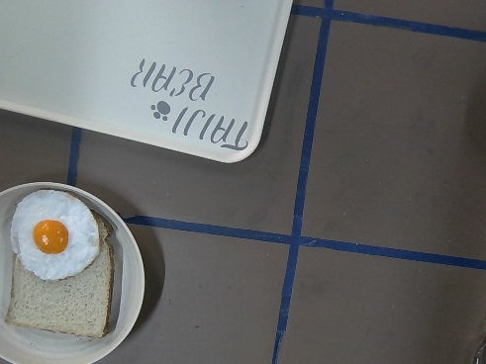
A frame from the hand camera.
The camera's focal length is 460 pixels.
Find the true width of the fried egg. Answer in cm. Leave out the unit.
9.0
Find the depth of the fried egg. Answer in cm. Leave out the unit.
46.5
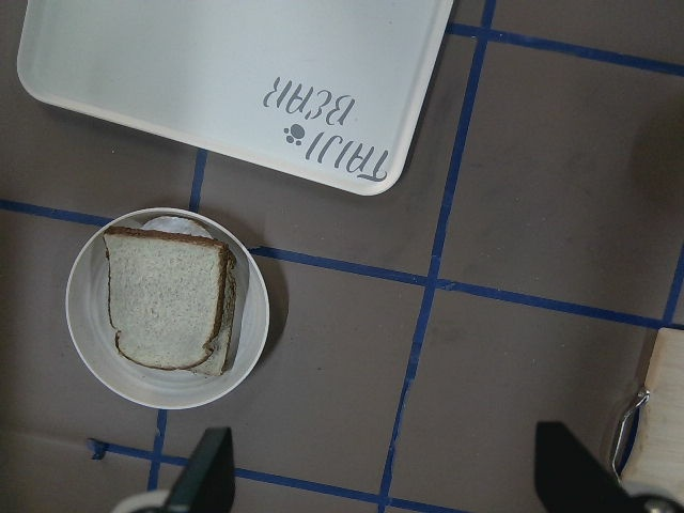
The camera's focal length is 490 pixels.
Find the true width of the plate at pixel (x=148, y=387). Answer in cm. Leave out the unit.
19.9
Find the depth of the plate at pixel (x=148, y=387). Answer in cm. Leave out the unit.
50.8
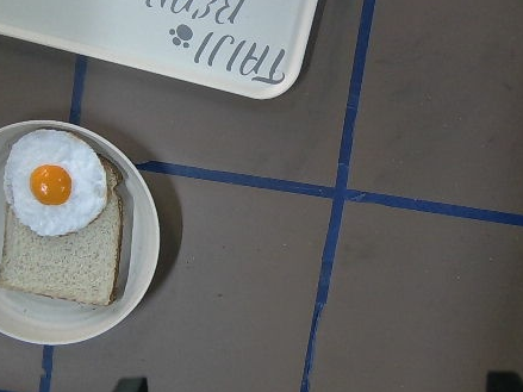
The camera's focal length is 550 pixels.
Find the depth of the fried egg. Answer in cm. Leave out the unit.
47.2
